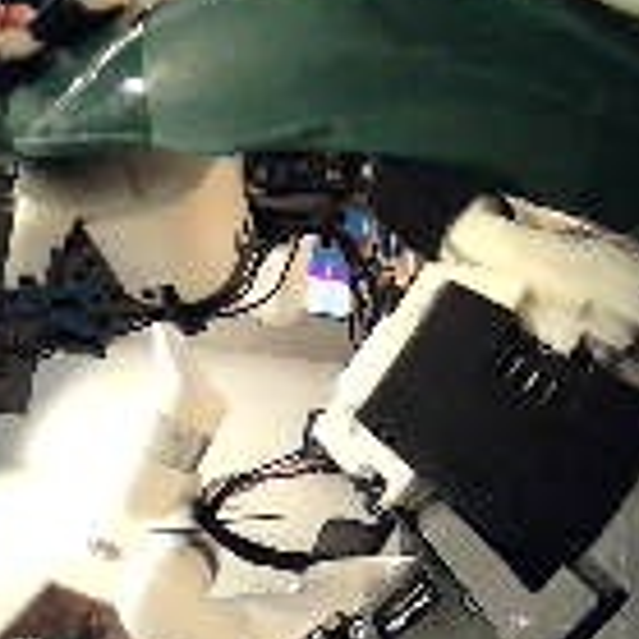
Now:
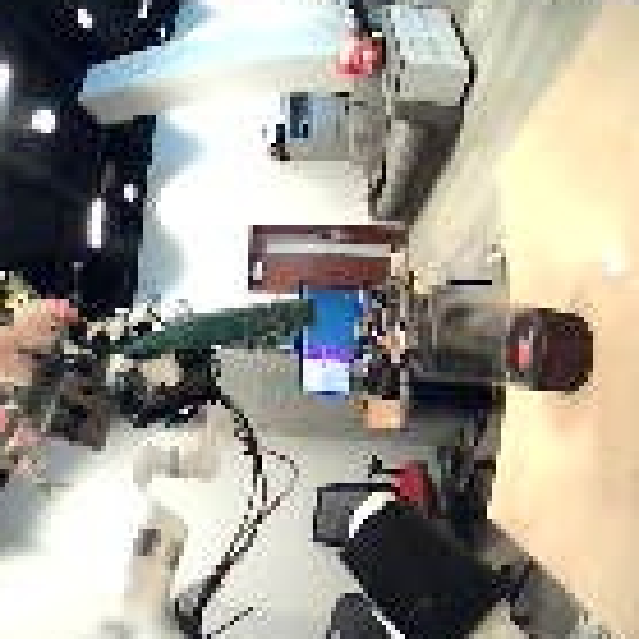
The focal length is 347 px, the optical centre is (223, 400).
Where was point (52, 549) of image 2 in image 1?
[39, 466]
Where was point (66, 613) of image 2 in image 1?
[55, 532]
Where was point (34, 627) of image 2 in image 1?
[23, 547]
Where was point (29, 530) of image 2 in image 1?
[16, 450]
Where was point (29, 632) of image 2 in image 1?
[19, 551]
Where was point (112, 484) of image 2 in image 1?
[101, 402]
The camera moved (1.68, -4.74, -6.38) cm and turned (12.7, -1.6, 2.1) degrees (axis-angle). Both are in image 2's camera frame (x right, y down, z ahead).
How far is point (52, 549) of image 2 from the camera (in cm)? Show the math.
Match in image 1: (39, 466)
Lens distortion: too large to triangulate
Depth ≈ 218.0 cm
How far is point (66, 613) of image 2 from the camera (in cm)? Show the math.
Match in image 1: (55, 532)
Lens distortion: too large to triangulate
Depth ≈ 167.9 cm
